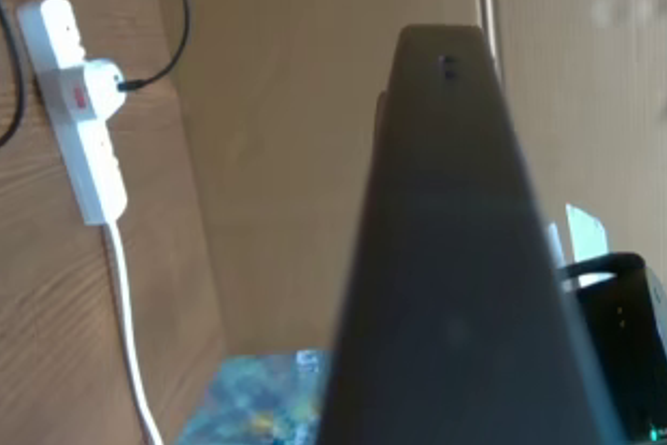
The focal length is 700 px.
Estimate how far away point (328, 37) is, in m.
0.965
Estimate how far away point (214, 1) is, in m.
0.958
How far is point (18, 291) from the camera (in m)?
0.553
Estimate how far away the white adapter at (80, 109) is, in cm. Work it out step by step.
Physical size ≈ 6.6 cm
Edges: (52, 119), (123, 95)
Size in the image = √((123 - 52)² + (119 - 95)²) = 75 px
Depth = focal length · physical size / size in the image = 700 · 6.6 / 75 = 61.6 cm
